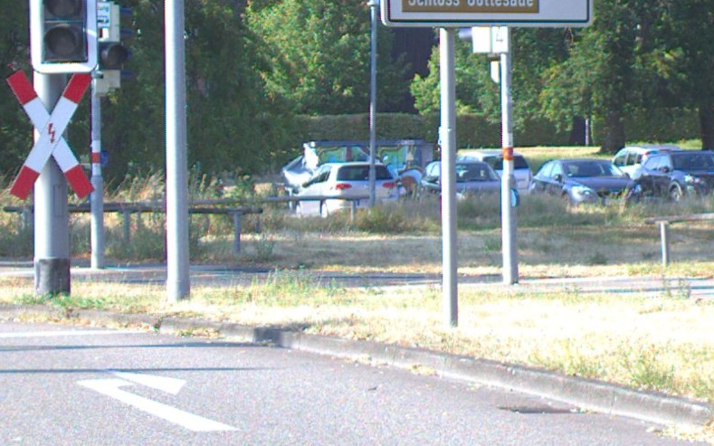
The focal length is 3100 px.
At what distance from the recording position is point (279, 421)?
17259 millimetres

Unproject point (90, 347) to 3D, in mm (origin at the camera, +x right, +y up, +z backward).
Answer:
(-2019, -935, -23541)

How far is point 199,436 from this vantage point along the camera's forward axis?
16.1m

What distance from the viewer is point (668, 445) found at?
1570cm

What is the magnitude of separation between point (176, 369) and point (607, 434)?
5483 mm

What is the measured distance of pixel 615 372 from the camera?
18731 mm

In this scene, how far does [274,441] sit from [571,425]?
185 cm

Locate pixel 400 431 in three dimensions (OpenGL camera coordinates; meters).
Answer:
(0.23, -1.10, -16.51)

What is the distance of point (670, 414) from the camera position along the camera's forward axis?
55.9 ft

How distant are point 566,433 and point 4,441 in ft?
9.67

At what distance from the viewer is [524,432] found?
53.8 ft

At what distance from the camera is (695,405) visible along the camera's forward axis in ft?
54.8

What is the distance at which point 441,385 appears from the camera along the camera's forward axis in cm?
1969

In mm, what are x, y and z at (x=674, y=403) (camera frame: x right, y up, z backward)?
(1732, -979, -16910)

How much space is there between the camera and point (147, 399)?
18609 millimetres
